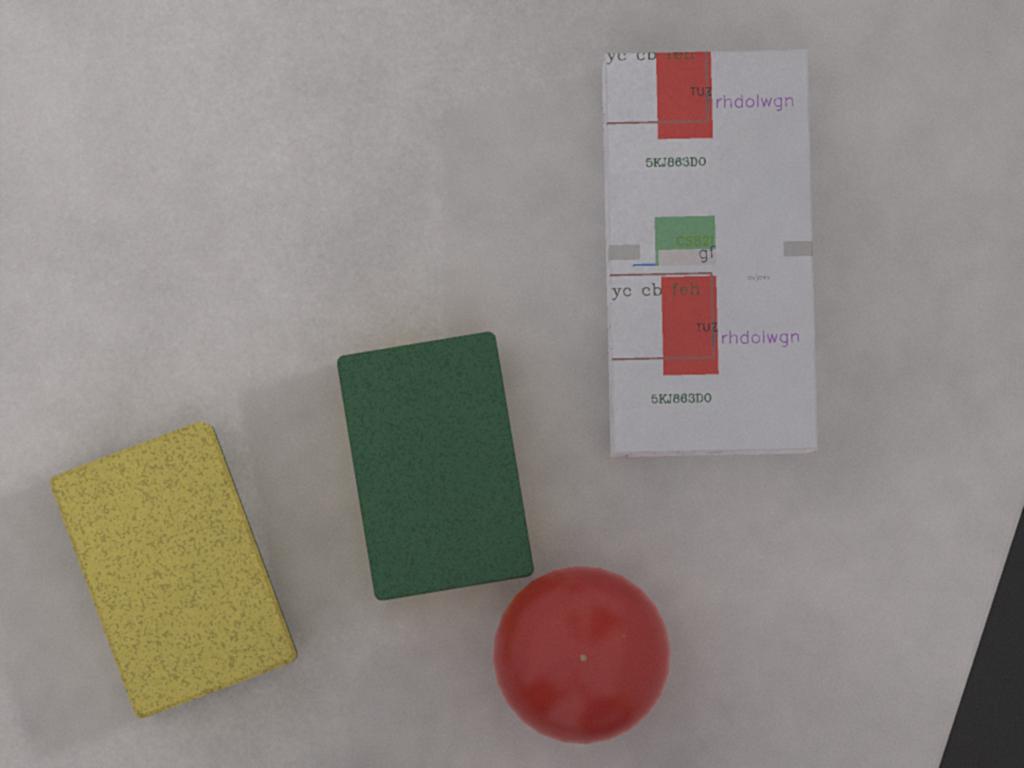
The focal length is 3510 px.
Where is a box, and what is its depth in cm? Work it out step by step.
Pixel: (709, 253)
Edges: (705, 52), (714, 454)
Span in the image = √((714 - 705)² + (454 - 52)²) = 402 px
Actual span ≈ 17.0 cm
Depth = focal length · actual span / span in the image = 3510 · 17.0 / 402 = 148.4 cm
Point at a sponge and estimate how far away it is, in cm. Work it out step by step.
Pixel: (435, 466)
Edges: (414, 343), (455, 588)
Span in the image = √((455 - 414)² + (588 - 343)²) = 248 px
Actual span ≈ 10.6 cm
Depth = focal length · actual span / span in the image = 3510 · 10.6 / 248 = 150.0 cm
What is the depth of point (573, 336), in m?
1.538
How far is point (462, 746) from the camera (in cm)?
153.0
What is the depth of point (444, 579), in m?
1.500
